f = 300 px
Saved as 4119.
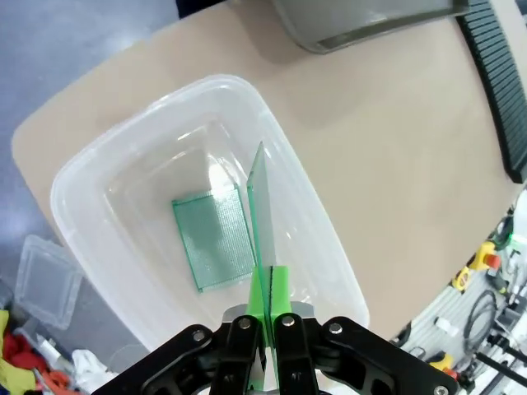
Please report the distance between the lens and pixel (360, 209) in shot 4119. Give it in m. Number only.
0.415
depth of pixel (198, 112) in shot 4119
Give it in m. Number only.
0.331
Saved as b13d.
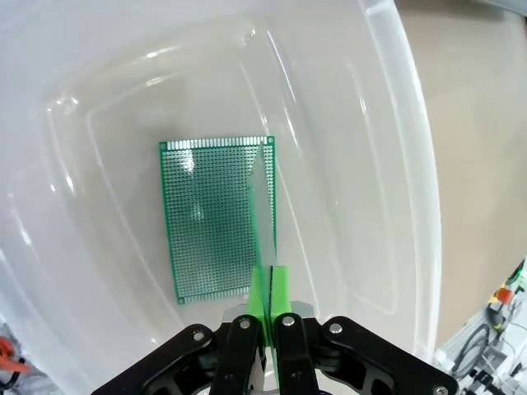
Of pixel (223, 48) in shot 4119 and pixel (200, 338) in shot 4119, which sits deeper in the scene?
pixel (223, 48) in shot 4119
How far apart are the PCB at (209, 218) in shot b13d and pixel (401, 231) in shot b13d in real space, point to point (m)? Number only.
0.193
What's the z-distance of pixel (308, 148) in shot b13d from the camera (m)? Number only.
0.226
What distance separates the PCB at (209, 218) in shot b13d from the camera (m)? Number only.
0.210
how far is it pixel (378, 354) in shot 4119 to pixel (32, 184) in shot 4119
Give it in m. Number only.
0.386
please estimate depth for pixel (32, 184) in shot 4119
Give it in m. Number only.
0.288
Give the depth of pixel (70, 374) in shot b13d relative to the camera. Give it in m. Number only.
0.200
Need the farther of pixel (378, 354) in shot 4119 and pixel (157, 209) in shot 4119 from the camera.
pixel (157, 209) in shot 4119
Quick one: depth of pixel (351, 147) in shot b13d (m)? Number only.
0.240
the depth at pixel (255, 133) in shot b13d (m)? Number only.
0.210
